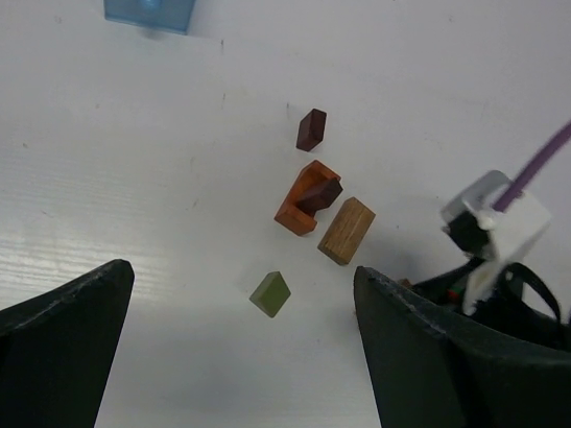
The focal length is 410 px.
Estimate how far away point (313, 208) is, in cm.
35.5
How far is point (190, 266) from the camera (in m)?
0.344
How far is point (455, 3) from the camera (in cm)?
50.2
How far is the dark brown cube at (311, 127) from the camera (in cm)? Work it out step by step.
True span ≈ 3.8 cm
Opposite edges: (308, 150), (315, 109)
Apparent span = √((315 − 308)² + (150 − 109)²) = 42 px
Depth = focal length × true span ÷ apparent span = 410 × 3.8 ÷ 42 = 37.1 cm
